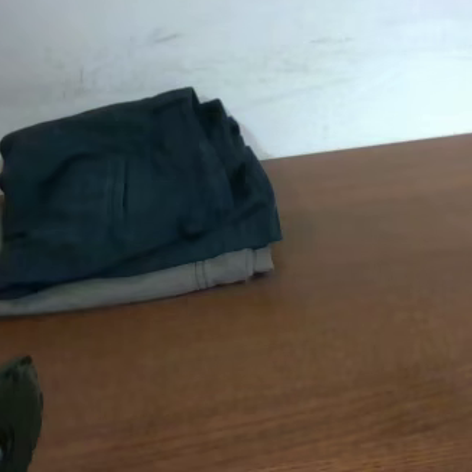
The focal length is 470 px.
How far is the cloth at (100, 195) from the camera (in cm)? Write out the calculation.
Real span ≈ 24.7 cm
Edges: (3, 217), (256, 160)
Span in the image = sqrt((256 - 3)^2 + (217 - 160)^2) = 259 px
Distance from the camera = focal length * real span / span in the image = 470 * 24.7 / 259 = 44.8 cm
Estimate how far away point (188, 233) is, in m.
0.399
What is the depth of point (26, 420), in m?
0.089
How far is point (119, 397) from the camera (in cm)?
31.5
